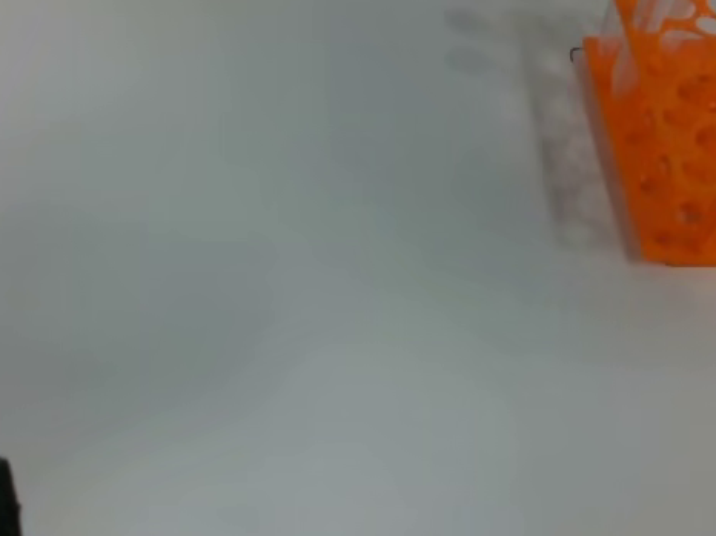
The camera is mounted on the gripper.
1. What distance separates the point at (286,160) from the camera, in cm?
The point at (286,160) sits 50.8 centimeters from the camera.
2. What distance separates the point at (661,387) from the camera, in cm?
The point at (661,387) sits 43.4 centimeters from the camera.
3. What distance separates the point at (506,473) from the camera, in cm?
The point at (506,473) sits 40.0 centimeters from the camera.
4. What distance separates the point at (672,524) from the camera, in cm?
The point at (672,524) sits 39.2 centimeters from the camera.
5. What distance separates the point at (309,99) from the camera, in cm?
The point at (309,99) sits 54.0 centimeters from the camera.
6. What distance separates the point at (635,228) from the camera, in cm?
The point at (635,228) sits 49.2 centimeters from the camera.
